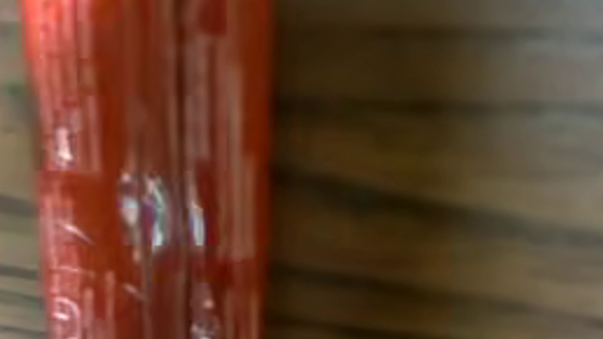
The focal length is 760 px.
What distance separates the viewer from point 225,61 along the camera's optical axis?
79 millimetres

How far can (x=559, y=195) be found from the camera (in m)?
0.087

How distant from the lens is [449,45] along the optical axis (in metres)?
0.086

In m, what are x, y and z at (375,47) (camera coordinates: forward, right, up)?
(0.087, 0.008, 0.013)

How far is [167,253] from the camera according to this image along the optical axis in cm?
8.3

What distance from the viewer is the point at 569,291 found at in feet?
0.291

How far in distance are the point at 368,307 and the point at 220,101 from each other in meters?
0.031

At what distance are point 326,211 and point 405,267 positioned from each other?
0.011 meters

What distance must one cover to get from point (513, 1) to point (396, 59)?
0.53 inches

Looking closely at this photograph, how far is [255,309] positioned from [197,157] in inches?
0.74

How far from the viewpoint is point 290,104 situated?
0.290 feet

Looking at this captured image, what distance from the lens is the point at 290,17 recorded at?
0.087 metres

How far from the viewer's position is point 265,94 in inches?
3.23

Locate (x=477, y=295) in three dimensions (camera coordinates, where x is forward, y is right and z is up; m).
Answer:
(0.090, 0.020, -0.015)

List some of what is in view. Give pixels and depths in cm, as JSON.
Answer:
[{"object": "red stick packet", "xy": [146, 148], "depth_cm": 8.1}]
